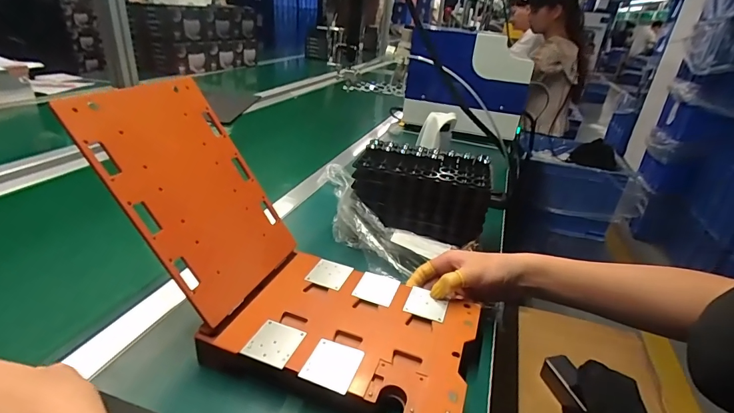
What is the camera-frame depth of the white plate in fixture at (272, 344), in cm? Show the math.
Edges: (239, 352), (305, 332)
True size across the view ≈ 6.6 cm
Apparent size = √((305 - 239)² + (352 - 332)²) = 69 px
Focal length ≈ 400 px
Depth = focal length × true size / apparent size = 400 × 6.6 / 69 = 38.3 cm
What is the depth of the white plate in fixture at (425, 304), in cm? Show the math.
Edges: (407, 298), (446, 311)
True size across the view ≈ 4.6 cm
Apparent size = √((446 - 407)² + (311 - 298)²) = 41 px
Depth = focal length × true size / apparent size = 400 × 4.6 / 41 = 44.9 cm
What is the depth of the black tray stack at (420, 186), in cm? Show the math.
Edges: (352, 183), (489, 203)
True size across the view ≈ 20.8 cm
Apparent size = √((489 - 352)² + (203 - 183)²) = 138 px
Depth = focal length × true size / apparent size = 400 × 20.8 / 138 = 60.3 cm
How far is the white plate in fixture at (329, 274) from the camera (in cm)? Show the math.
Edges: (305, 279), (353, 268)
True size across the view ≈ 6.0 cm
Apparent size = √((353 - 305)² + (279 - 268)²) = 49 px
Depth = focal length × true size / apparent size = 400 × 6.0 / 49 = 49.0 cm
